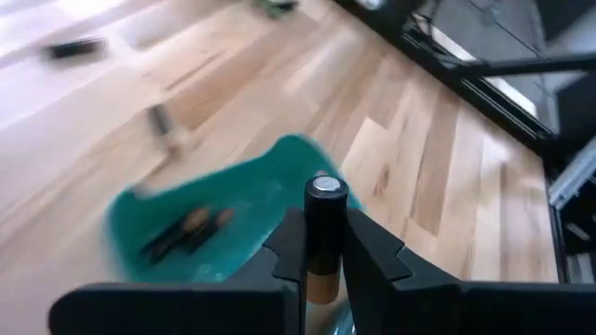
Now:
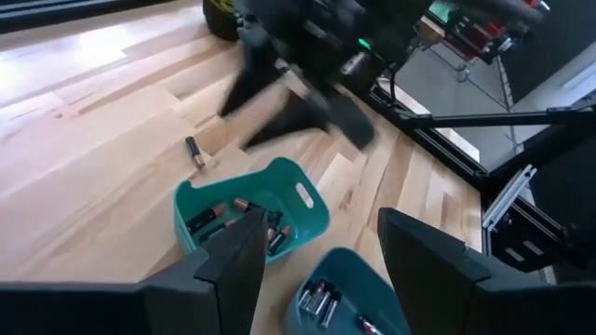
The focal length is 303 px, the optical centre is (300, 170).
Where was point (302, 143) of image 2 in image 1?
[318, 107]
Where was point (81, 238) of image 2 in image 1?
out of view
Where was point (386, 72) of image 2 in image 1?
[423, 5]
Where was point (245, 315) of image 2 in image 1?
on the gripper
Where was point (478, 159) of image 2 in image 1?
[537, 117]
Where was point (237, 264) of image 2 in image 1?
on the gripper
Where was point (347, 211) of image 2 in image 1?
[384, 198]
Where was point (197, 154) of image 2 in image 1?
[168, 131]
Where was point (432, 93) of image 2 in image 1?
[456, 40]
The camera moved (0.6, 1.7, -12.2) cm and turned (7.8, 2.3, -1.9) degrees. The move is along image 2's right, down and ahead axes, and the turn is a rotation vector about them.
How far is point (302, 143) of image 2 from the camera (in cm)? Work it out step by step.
Match in image 1: (318, 107)
Lens distortion: small
With the camera's turn undone = (318, 107) rotated by (-7.8, -2.3, 1.9) degrees = (307, 150)
Shift in y = 150 − 143 = 7 px, too small to triangulate
Depth by eye ≈ 48.4 cm
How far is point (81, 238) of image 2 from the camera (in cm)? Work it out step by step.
Match in image 1: out of view, so can't triangulate
Depth by eye ≈ 27.0 cm
